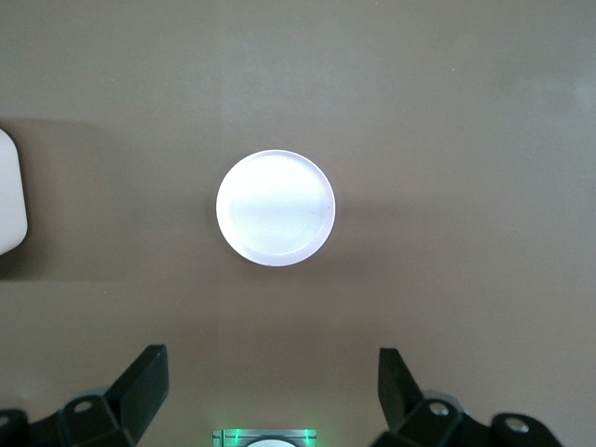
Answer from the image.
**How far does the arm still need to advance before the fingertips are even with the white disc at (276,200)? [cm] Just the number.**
42

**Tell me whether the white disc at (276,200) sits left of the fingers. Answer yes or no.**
Yes.

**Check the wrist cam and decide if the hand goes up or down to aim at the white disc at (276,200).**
up

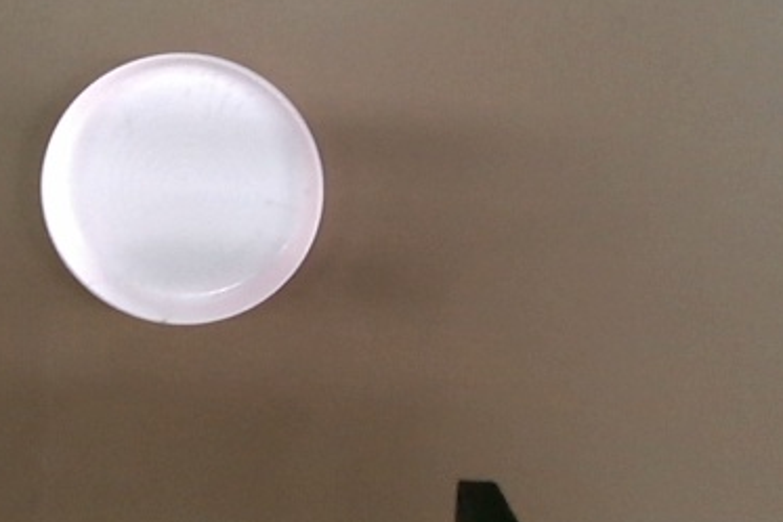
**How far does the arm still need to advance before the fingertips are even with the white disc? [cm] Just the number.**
39

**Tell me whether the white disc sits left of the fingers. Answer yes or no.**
Yes.

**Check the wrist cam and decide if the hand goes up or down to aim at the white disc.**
up

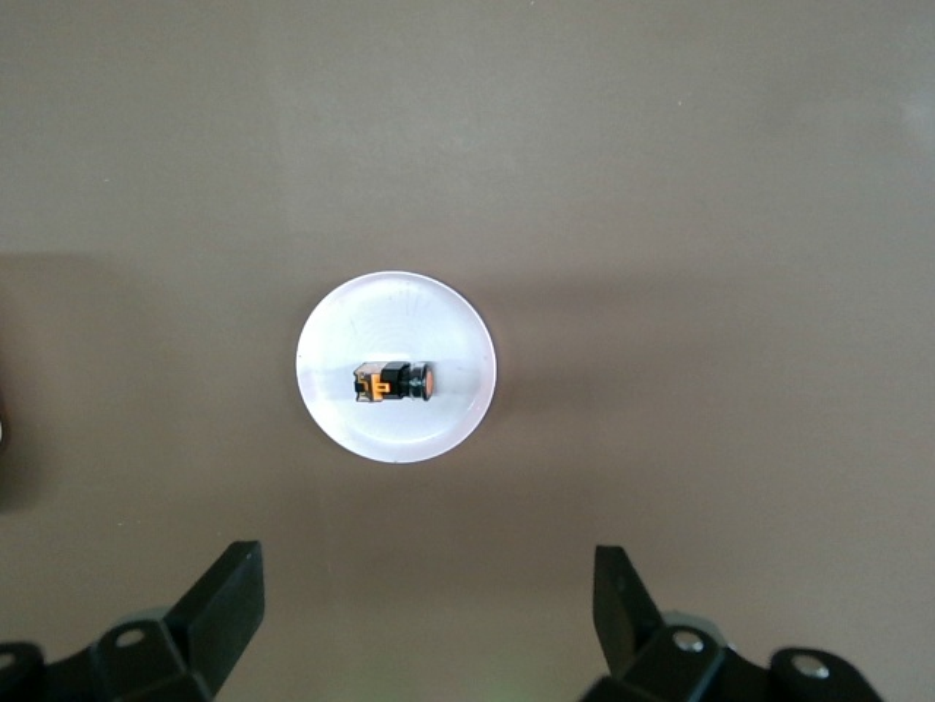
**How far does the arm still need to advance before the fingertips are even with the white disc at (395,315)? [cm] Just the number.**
37

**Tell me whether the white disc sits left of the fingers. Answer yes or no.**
Yes.

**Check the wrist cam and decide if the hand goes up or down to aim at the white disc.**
up

